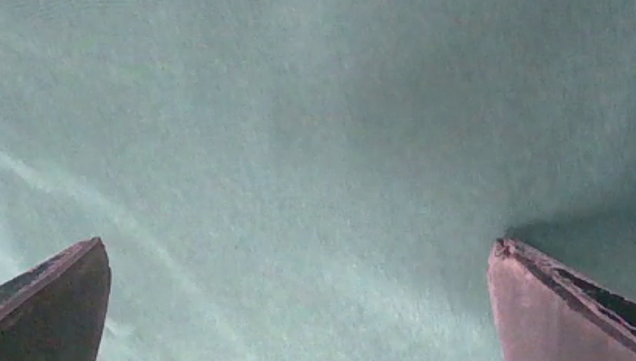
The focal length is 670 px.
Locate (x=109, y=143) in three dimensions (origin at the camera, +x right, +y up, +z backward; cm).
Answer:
(-6.4, 1.1, -20.5)

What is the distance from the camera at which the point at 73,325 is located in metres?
0.125

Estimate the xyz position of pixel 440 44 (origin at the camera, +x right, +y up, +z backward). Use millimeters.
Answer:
(24, 26, -131)

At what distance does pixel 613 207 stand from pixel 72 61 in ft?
0.491

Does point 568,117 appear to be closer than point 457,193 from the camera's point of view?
Yes

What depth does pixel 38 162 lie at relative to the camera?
234mm

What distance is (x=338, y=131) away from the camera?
0.509 ft

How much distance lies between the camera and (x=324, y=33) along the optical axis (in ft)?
0.473

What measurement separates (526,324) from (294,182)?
0.069m

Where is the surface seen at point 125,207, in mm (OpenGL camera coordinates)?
(-63, -9, -218)

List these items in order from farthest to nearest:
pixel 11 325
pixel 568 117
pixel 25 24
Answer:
1. pixel 25 24
2. pixel 568 117
3. pixel 11 325

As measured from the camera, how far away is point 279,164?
0.171m

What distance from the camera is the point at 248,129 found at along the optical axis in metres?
0.170

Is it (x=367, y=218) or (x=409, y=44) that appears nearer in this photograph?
(x=409, y=44)

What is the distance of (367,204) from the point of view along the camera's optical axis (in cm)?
16.1

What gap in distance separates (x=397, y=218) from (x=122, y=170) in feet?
0.311

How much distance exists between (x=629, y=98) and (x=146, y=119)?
0.126m

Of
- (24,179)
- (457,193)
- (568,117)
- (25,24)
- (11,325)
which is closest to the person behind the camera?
(11,325)

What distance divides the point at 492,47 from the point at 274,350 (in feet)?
0.410

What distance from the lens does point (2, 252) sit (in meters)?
0.288

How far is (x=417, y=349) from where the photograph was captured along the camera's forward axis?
0.176 m

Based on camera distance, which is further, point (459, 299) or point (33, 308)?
point (459, 299)

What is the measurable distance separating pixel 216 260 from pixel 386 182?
0.072m
